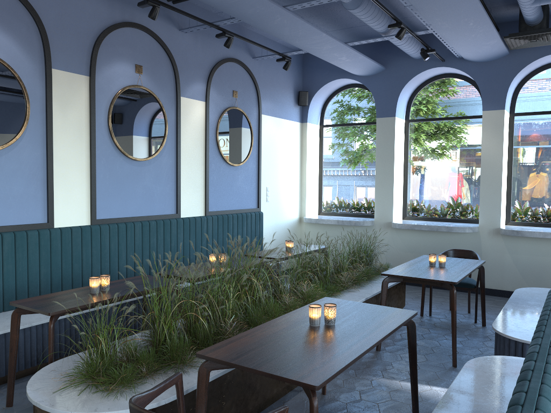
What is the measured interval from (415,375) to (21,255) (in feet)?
11.4

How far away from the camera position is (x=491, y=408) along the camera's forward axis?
2489 millimetres

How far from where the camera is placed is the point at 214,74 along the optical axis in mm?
6536

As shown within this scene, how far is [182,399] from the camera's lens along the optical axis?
2.25 metres

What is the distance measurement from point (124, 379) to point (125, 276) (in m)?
2.77

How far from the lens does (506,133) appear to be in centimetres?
701

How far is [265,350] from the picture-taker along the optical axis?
245cm

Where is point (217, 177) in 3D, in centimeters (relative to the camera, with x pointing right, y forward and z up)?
(-81, 666, 41)

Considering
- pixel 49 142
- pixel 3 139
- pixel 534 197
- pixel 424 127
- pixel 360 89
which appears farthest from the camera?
pixel 360 89

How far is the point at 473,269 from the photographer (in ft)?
16.0

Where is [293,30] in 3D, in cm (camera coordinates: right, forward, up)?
(21, 559, 206)

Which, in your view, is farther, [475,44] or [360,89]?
[360,89]

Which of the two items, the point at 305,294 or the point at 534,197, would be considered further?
the point at 534,197

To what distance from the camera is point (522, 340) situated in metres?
3.61

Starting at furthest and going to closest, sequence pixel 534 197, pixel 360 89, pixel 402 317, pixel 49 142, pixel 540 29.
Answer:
pixel 360 89
pixel 534 197
pixel 540 29
pixel 49 142
pixel 402 317

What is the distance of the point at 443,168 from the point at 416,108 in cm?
110

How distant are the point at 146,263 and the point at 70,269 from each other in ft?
3.19

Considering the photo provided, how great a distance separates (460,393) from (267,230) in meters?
5.26

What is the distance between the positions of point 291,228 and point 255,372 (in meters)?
6.21

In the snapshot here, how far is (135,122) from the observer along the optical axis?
17.7 feet

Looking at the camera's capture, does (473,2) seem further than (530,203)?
No

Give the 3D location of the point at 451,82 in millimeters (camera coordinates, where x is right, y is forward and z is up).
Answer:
(2813, 7616, 1988)

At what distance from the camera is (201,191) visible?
640 centimetres
